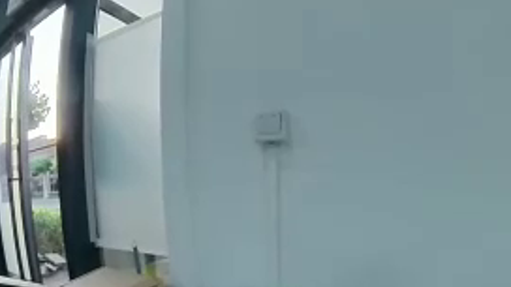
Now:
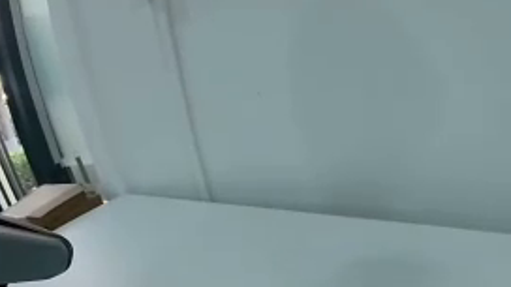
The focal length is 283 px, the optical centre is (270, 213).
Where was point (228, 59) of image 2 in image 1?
[321, 209]
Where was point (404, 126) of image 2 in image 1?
[441, 271]
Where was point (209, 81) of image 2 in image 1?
[302, 222]
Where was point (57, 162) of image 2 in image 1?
[92, 241]
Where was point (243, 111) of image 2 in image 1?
[325, 248]
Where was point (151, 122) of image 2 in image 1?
[240, 241]
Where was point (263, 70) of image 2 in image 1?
[347, 222]
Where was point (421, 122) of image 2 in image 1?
[453, 269]
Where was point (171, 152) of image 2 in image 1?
[253, 268]
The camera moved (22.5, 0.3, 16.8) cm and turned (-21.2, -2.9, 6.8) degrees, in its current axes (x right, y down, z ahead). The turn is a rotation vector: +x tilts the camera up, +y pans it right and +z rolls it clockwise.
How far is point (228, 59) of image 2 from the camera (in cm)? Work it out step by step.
Same point in image 1: (321, 209)
Lens distortion: too large to triangulate
Depth by eye ~ 48.5 cm
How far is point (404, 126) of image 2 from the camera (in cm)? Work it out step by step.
Same point in image 1: (441, 271)
Lens distortion: too large to triangulate
Depth by eye ~ 43.0 cm
